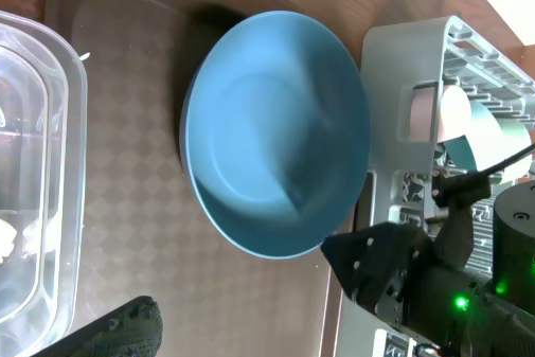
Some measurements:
The estimated depth of the light-blue bowl located at (274, 134) from the camera is 33.3 cm.
Horizontally, the light-blue bowl located at (274, 134) is offset from the gripper to the left.
